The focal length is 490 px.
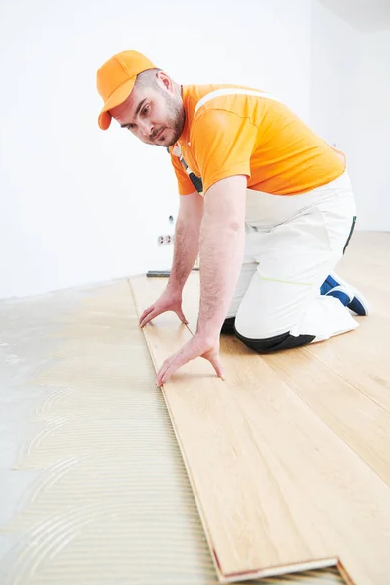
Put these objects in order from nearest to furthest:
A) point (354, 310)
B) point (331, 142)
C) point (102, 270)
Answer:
point (354, 310) < point (102, 270) < point (331, 142)

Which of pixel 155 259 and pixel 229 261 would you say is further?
pixel 155 259

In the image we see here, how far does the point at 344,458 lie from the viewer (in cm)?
110

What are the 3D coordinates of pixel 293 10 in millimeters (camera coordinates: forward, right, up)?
(4504, 899, 2569)

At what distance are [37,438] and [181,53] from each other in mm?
3185

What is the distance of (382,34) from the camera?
6.33 m

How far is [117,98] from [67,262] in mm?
1778

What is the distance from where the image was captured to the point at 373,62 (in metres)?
6.38

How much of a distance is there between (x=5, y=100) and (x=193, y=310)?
1.56m

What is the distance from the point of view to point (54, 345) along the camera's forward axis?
2005 mm

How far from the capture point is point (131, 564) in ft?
2.72

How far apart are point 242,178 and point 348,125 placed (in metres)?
5.70

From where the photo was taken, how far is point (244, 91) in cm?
160

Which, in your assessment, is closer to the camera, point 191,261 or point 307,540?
point 307,540

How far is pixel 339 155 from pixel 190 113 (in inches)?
28.0

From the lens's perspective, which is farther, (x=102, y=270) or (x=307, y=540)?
(x=102, y=270)

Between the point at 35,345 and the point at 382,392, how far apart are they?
1330 millimetres

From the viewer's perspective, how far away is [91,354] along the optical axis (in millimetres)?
1888

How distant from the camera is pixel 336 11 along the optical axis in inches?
231

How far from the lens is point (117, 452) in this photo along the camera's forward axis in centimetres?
118

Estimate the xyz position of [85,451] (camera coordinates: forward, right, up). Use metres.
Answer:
(1.18, -0.26, -0.38)

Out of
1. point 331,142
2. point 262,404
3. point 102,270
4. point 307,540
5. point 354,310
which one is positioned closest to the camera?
point 307,540

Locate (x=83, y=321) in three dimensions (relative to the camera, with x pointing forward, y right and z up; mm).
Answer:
(2365, -536, -139)
